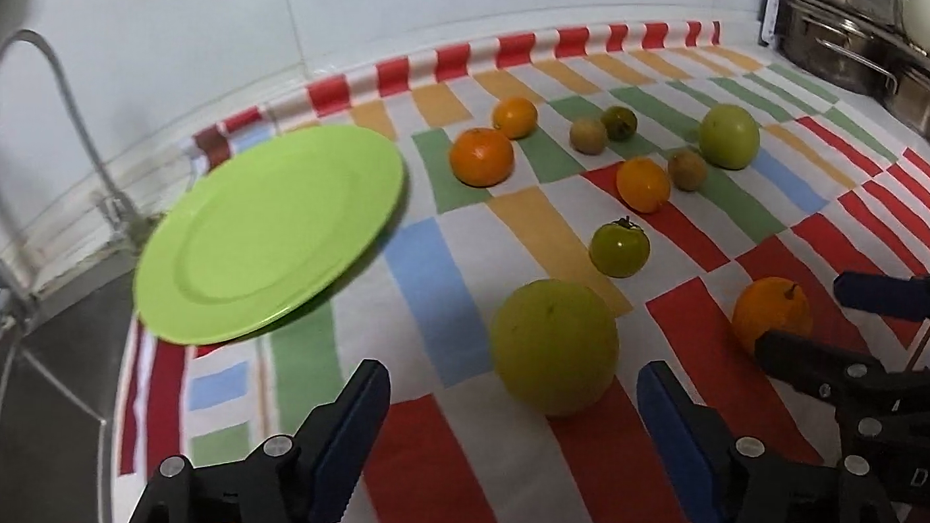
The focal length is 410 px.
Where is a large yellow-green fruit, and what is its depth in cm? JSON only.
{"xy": [553, 347], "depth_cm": 13.1}
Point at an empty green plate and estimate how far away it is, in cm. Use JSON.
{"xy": [268, 234], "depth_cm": 24.1}
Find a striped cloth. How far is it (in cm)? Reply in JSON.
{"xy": [451, 471], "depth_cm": 14.1}
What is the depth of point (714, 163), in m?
0.274
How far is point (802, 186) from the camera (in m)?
0.257
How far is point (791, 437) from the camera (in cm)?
13.4
